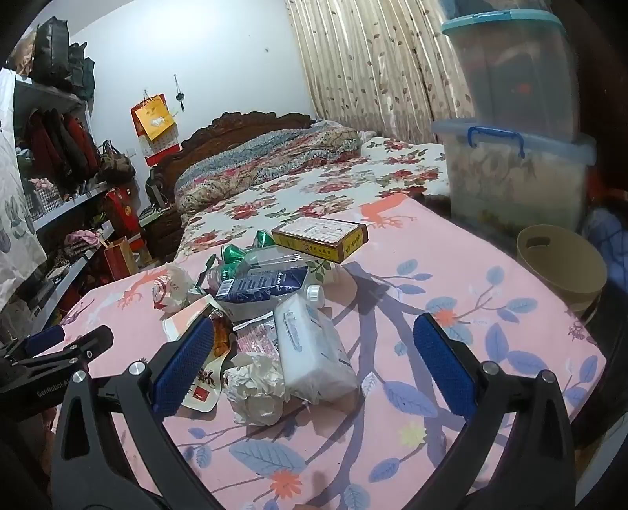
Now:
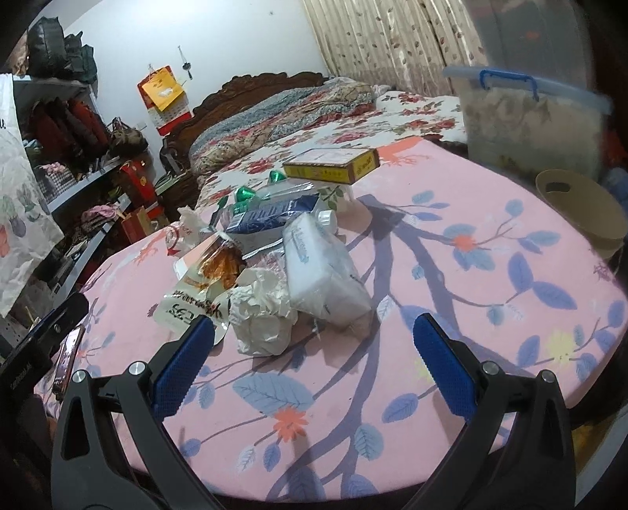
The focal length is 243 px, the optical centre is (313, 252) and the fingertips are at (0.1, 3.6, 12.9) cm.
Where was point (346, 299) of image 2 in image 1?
[336, 384]
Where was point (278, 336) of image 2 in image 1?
[273, 412]
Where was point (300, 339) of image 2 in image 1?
[290, 411]
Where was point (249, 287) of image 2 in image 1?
[246, 370]
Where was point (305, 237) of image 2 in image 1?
[297, 324]
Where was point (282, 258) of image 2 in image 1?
[271, 332]
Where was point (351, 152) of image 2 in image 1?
[341, 227]
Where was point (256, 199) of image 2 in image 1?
[245, 264]
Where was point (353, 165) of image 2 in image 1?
[343, 244]
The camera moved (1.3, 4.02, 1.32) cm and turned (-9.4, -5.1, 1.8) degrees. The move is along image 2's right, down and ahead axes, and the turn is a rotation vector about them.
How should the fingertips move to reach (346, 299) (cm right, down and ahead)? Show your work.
Match in image 1: (336, 384)
Lens distortion: too large to triangulate
Estimated depth ≈ 17.2 cm
Right of the camera = (x − centre x) × depth / focal length = (346 − 313) × 17.2 / 243 = 2.3 cm
Down from the camera = (y − centre y) × depth / focal length = (299 − 252) × 17.2 / 243 = 3.3 cm
Offset = (right, down, depth) − fingertips = (2.3, 3.3, 17.2) − (0.1, 3.6, 12.9) = (2.2, -0.3, 4.3) cm
Between the fingers? no
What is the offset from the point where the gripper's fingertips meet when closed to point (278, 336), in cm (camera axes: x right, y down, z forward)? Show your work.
Match in image 1: (273, 412)
Lens distortion: too large to triangulate
Estimated depth ≈ 17.7 cm
Right of the camera ≈ -2.7 cm
Down from the camera ≈ 6.4 cm
Offset = (right, down, depth) − fingertips = (-2.7, 6.4, 17.7) − (0.1, 3.6, 12.9) = (-2.8, 2.8, 4.8) cm
Between the fingers? no
